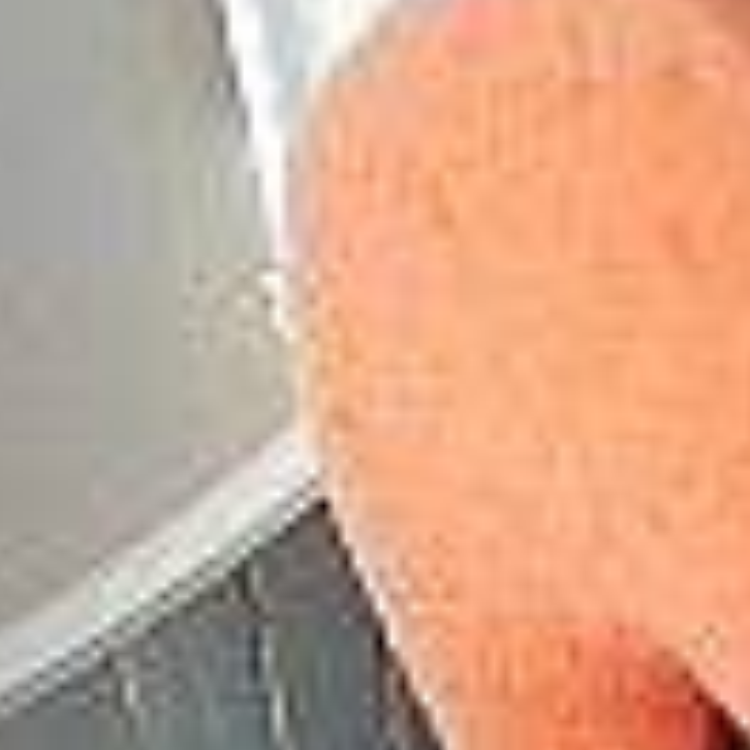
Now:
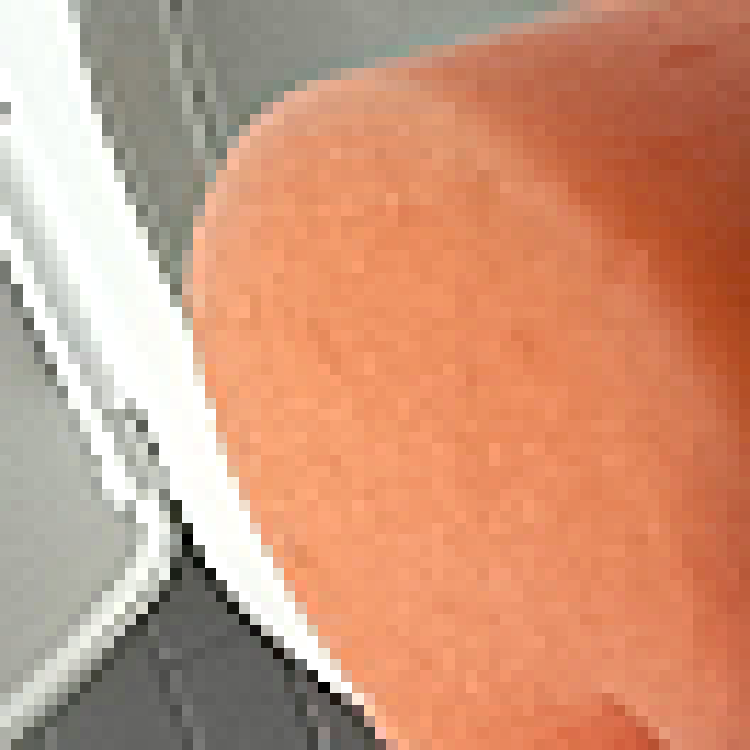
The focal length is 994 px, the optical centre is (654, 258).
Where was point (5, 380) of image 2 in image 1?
[166, 118]
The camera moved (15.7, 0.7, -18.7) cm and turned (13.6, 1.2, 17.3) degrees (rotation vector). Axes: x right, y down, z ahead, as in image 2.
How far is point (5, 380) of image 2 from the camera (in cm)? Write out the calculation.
Match in image 1: (166, 118)
Lens distortion: small
Without the rotation = (166, 118) rotated by (-13.6, -1.2, -17.3) degrees = (150, 510)
Parallax in x = 150 - 5 = 145 px
Pixels from centre = 150 - 654 = -504 px
Depth = (focal length * move right - pixels from centre * move ahead) / parallax = (994 * 15.7 - (-504) * (-18.7)) / 145 = (15605.8 - 9424.8) / 145 = 6181 / 145 = 42.6 cm
